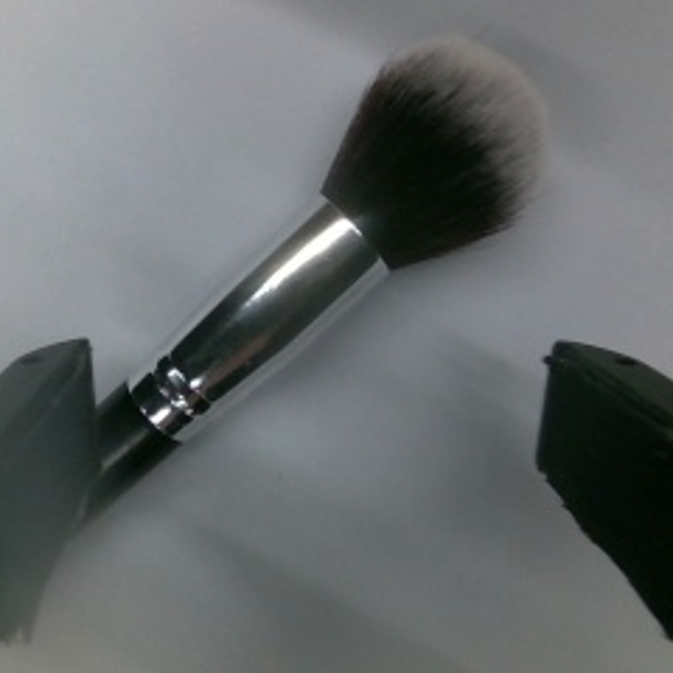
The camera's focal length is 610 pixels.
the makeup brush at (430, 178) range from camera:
99 millimetres
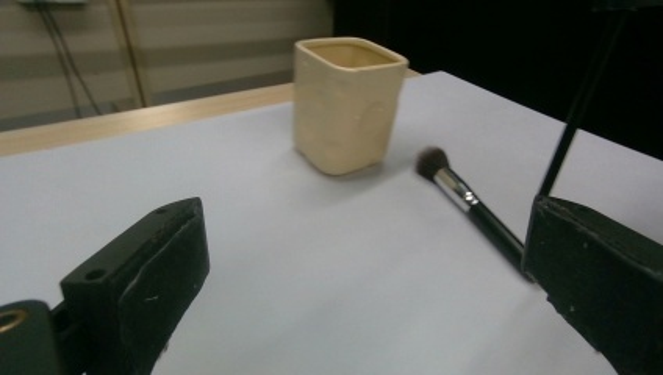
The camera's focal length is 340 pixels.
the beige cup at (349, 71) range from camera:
261 millimetres
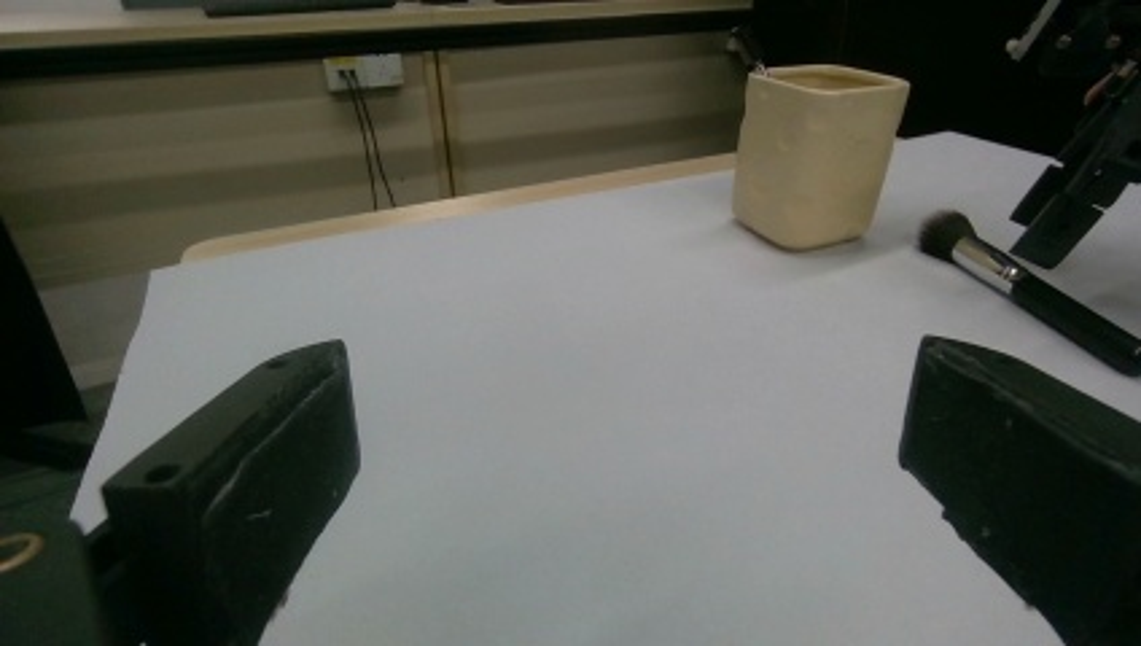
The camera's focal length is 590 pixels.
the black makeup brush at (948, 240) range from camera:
387 millimetres
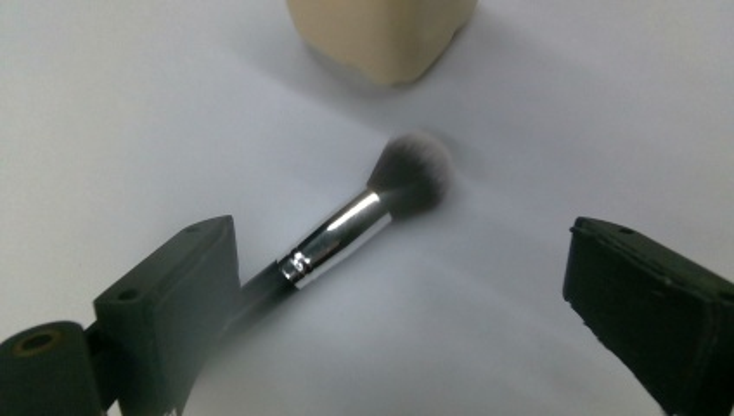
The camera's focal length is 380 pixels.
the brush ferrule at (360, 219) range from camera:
161 millimetres
